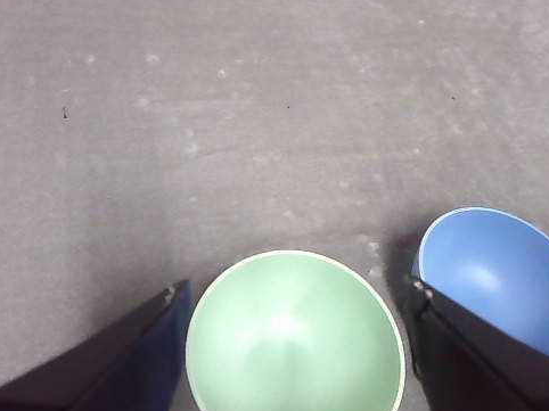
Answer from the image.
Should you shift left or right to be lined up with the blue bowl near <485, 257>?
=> Right
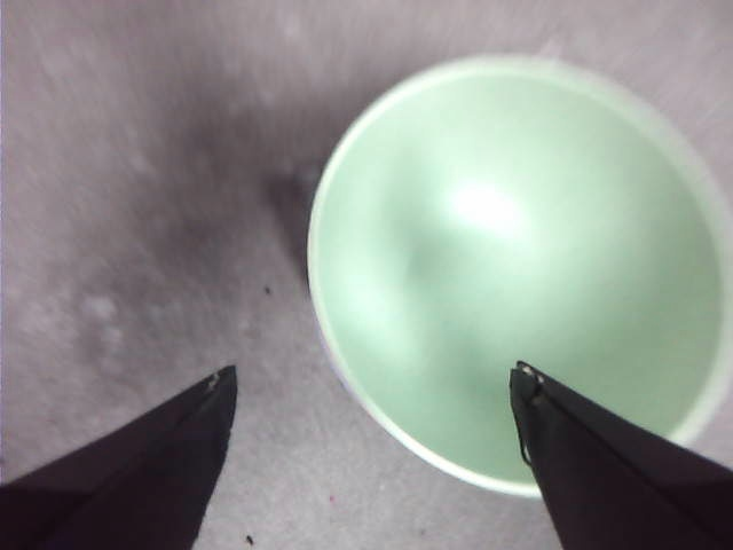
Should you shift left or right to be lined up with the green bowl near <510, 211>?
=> Right
